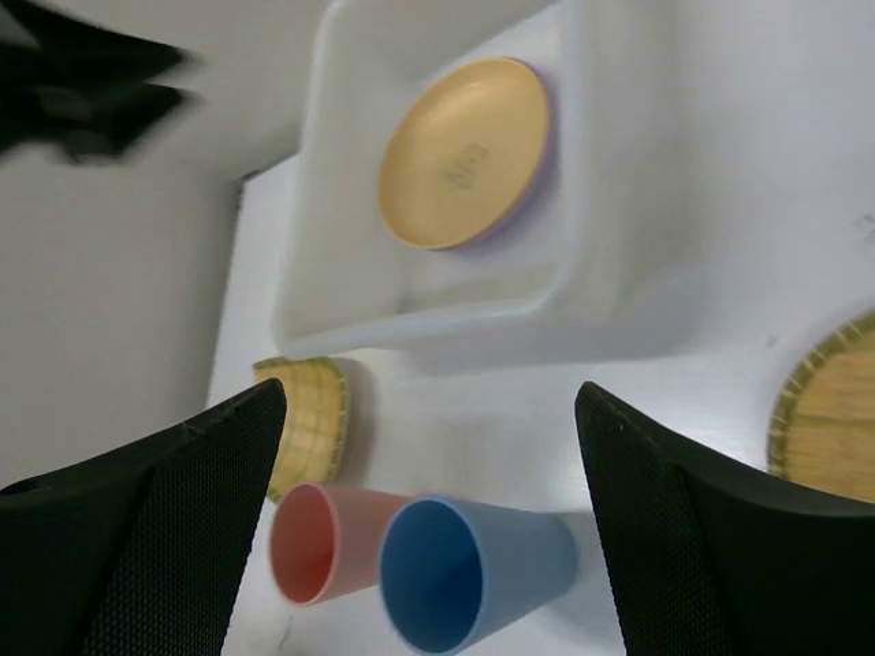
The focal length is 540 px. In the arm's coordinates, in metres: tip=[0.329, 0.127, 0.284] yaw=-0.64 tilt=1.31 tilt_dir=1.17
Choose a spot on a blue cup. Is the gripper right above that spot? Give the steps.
Blue cup: pixel (466, 566)
Where the gripper would land: (724, 463)
Gap right in the picture ≈ -0.166 m
Gap up in the picture ≈ -0.065 m
Picture right, in the arm's axes = (cos(yaw), sin(yaw)) = (cos(-0.64), sin(-0.64)) = (0.802, -0.597)
Picture up, in the arm's axes = (-sin(yaw), cos(yaw)) = (0.597, 0.802)
Move = gap right × picture right + gap up × picture up = -0.166 × (0.802, -0.597) + (-0.065) × (0.597, 0.802) = (-0.172, 0.047) m
New position = tip + move = (0.329, 0.127) + (-0.172, 0.047) = (0.157, 0.174) m
Length of the move = √((-0.172)² + 0.047²) = 0.178 m
Lined up (within 0.02 m)? 0.178 ≥ 0.02, so no
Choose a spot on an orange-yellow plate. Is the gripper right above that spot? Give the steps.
Orange-yellow plate: pixel (462, 160)
Where the gripper would land: (724, 463)
Gap right in the picture ≈ -0.187 m
Gap up in the picture ≈ 0.302 m
Picture right, in the arm's axes = (cos(yaw), sin(yaw)) = (cos(-0.64), sin(-0.64)) = (0.802, -0.597)
Picture up, in the arm's axes = (-sin(yaw), cos(yaw)) = (0.597, 0.802)
Move = gap right × picture right + gap up × picture up = -0.187 × (0.802, -0.597) + 0.302 × (0.597, 0.802) = (0.030, 0.354) m
New position = tip + move = (0.329, 0.127) + (0.030, 0.354) = (0.359, 0.481) m
Length of the move = √(0.030² + 0.354²) = 0.355 m
Lined up (within 0.02 m)? 0.355 ≥ 0.02, so no
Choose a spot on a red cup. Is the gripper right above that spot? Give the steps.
Red cup: pixel (345, 556)
Where the gripper would land: (724, 463)
Gap right in the picture ≈ -0.222 m
Gap up in the picture ≈ -0.058 m
Picture right, in the arm's axes = (cos(yaw), sin(yaw)) = (cos(-0.64), sin(-0.64)) = (0.802, -0.597)
Picture up, in the arm's axes = (-sin(yaw), cos(yaw)) = (0.597, 0.802)
Move = gap right × picture right + gap up × picture up = -0.222 × (0.802, -0.597) + (-0.058) × (0.597, 0.802) = (-0.213, 0.086) m
New position = tip + move = (0.329, 0.127) + (-0.213, 0.086) = (0.116, 0.213) m
Length of the move = √((-0.213)² + 0.086²) = 0.230 m
Lined up (within 0.02 m)? 0.230 ≥ 0.02, so no
